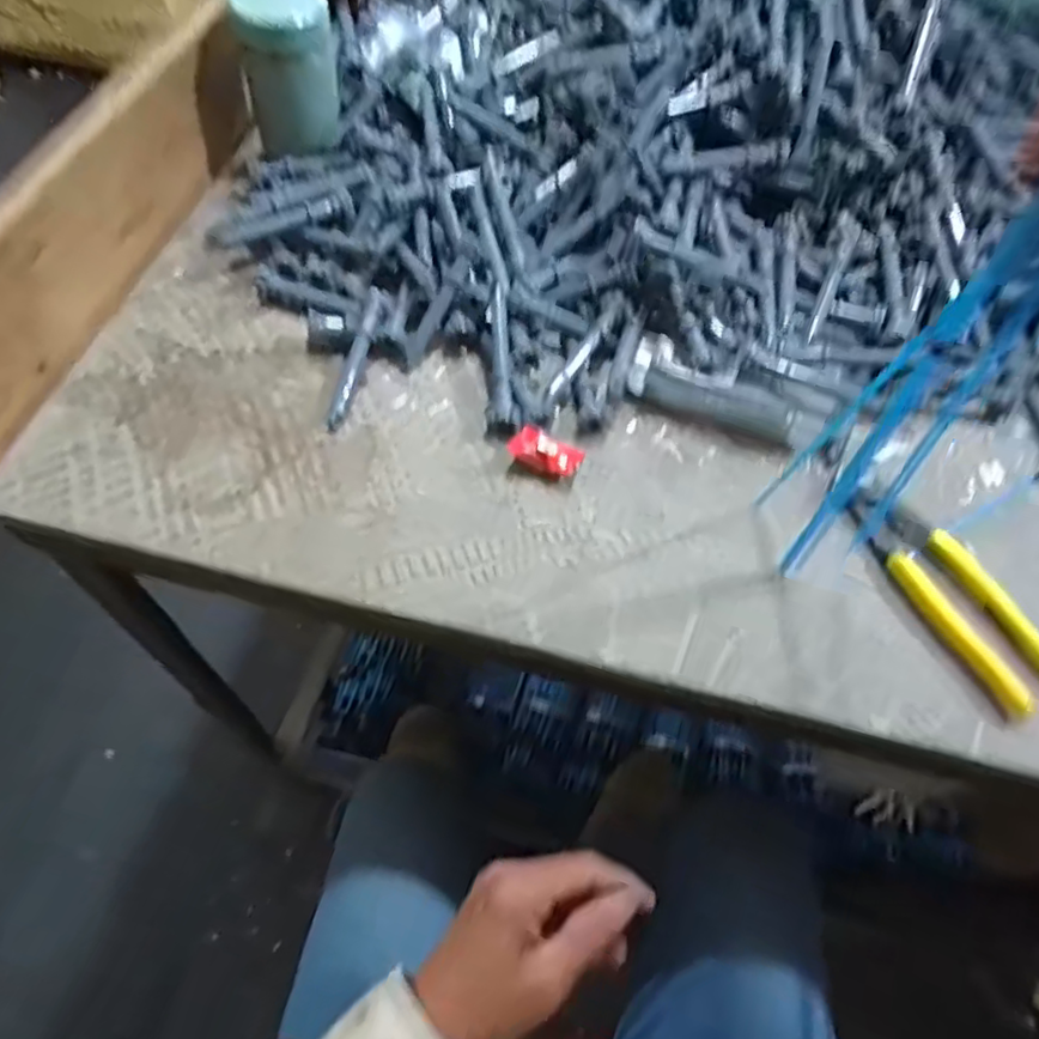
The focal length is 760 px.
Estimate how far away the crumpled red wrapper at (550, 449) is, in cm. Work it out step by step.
Endpoints: (511, 437), (577, 471)
Real size ~ 4.5 cm
Size in pixels = sqrt((577 - 511)**2 + (471 - 437)**2) = 74 px
Distance = focal length * real size / size in pixels = 760 * 4.5 / 74 = 46.2 cm
